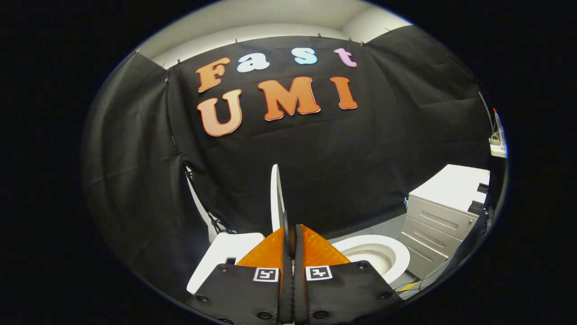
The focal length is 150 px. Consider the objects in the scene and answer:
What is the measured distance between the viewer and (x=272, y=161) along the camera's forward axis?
894 millimetres

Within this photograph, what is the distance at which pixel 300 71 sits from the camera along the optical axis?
31.80 inches

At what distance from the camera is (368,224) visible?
105.8 cm

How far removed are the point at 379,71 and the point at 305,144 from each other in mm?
1071

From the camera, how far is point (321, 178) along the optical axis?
0.94 meters

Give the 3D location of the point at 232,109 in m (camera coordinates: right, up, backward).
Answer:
(-0.379, 0.423, -0.810)

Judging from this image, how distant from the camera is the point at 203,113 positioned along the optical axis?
31.60 inches

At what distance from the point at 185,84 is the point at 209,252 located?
1267 mm

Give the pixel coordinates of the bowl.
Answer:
[372, 255]

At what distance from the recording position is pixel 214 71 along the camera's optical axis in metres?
0.74

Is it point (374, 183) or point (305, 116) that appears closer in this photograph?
point (305, 116)

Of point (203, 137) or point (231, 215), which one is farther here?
point (231, 215)

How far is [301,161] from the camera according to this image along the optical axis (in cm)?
90.9

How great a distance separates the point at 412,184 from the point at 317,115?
1150 millimetres

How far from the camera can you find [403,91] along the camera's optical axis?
0.82 m

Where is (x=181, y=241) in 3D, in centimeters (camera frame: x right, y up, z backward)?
(-66.7, -50.2, -58.1)

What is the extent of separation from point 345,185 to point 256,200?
24.48 inches
